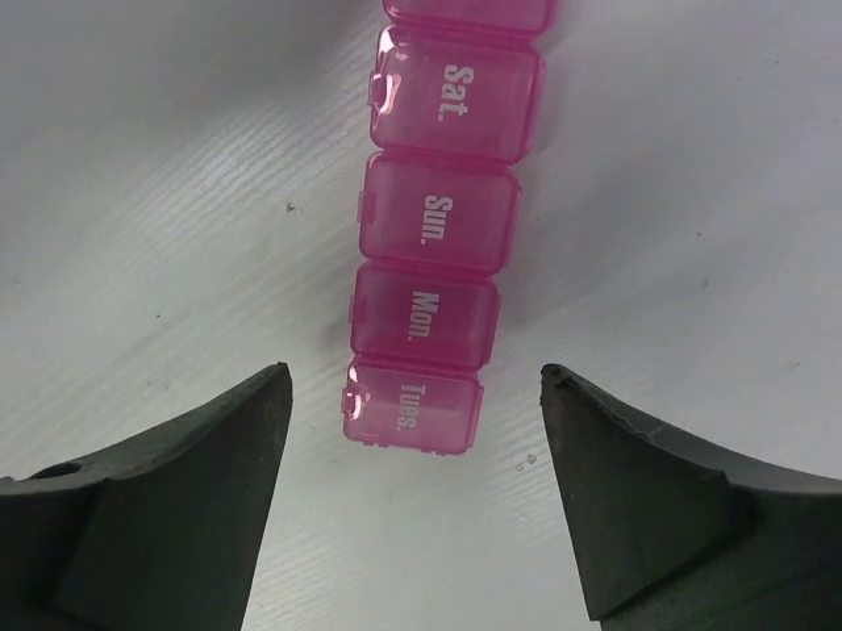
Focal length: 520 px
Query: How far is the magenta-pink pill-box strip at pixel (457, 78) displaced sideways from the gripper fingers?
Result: Maybe 0.010 meters to the right.
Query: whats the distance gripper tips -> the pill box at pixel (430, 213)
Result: 0.048 meters away.
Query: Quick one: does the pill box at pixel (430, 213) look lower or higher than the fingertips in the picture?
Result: The pill box at pixel (430, 213) is higher in the picture.
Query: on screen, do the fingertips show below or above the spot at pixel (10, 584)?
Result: In the picture, the fingertips are above the spot at pixel (10, 584).
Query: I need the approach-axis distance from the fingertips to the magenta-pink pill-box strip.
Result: 0.036 meters more.
